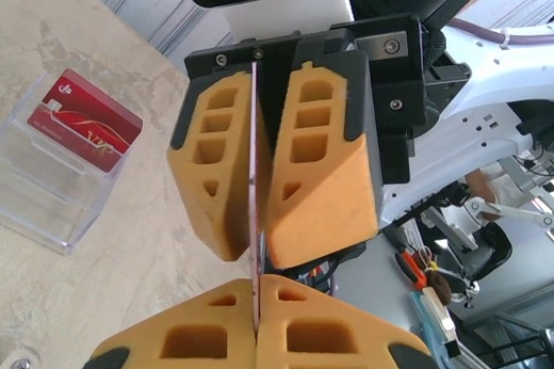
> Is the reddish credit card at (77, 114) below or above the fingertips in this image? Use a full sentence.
In the image, the reddish credit card at (77, 114) is above the fingertips.
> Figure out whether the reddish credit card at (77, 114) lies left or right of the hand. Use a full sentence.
The reddish credit card at (77, 114) lies to the gripper's left.
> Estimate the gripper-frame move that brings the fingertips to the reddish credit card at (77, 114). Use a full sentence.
In the end effector's own frame, reaching the reddish credit card at (77, 114) takes a move of 16.2 centimeters left, 7.0 centimeters down and 28.0 centimeters forward.
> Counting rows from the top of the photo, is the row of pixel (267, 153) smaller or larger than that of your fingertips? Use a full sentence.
The row number is smaller for pixel (267, 153).
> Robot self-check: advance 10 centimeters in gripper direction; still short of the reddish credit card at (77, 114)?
yes
